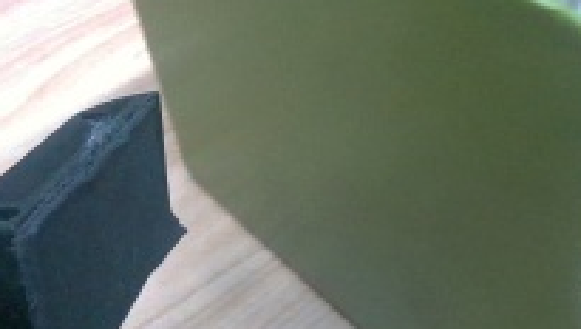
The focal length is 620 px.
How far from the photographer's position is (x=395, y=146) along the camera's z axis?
0.382 ft

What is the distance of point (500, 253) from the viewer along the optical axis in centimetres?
11.1

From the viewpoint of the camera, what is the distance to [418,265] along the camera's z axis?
136 millimetres

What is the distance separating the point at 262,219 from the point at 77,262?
0.393 ft

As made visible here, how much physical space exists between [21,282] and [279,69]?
3.09 inches

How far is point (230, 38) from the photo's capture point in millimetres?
141

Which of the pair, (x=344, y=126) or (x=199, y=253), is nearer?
(x=344, y=126)

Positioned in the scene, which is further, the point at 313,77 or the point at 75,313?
the point at 313,77

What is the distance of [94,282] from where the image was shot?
0.078 metres

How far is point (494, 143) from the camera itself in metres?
0.095

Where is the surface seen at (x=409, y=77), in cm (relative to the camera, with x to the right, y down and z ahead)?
(2.0, -1.5, 10.1)

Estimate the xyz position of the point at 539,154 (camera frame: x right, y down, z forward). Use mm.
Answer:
(37, -1, 89)

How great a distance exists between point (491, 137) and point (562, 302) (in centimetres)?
3.5

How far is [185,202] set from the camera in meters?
0.221

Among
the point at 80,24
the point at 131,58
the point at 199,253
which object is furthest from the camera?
the point at 80,24

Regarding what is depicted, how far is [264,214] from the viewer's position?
0.189m

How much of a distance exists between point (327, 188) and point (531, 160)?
0.064 meters

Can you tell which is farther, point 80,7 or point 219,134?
point 80,7

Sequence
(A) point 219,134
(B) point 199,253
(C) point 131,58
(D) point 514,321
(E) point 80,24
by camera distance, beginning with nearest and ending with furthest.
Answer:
(D) point 514,321 < (A) point 219,134 < (B) point 199,253 < (C) point 131,58 < (E) point 80,24

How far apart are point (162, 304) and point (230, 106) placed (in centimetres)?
7.1

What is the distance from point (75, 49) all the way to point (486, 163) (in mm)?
234

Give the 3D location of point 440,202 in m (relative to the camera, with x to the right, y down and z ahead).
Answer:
(0.029, 0.007, 0.116)

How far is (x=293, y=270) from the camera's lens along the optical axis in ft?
0.655
